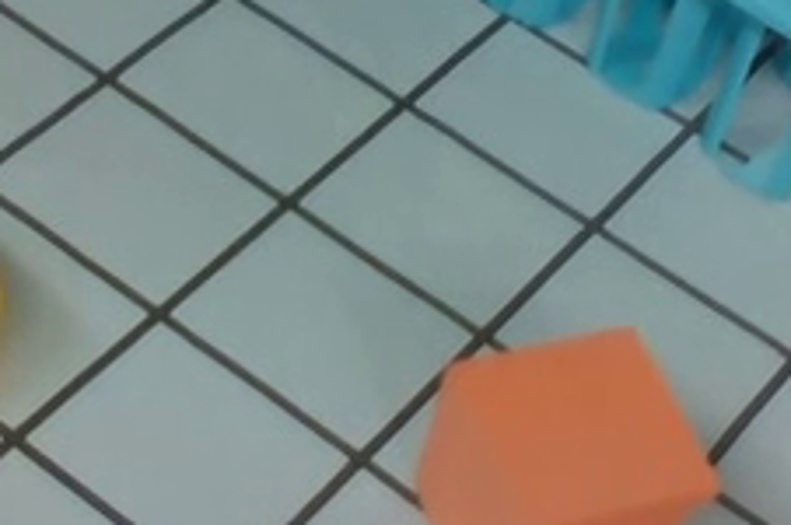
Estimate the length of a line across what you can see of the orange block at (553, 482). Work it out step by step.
Real size ≈ 4.9 cm
Endpoints: (429, 515), (697, 445)
Size in the image = √((697 − 429)² + (515 − 445)²) = 277 px
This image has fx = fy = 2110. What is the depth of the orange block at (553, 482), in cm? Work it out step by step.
Depth = focal length × real size / size in the image = 2110 × 4.9 / 277 = 37.3 cm
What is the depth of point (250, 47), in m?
0.450
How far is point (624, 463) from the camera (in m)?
0.344
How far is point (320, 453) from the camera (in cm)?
38.3
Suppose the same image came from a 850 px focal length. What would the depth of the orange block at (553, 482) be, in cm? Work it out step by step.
Depth = focal length × real size / size in the image = 850 × 4.9 / 277 = 15.0 cm
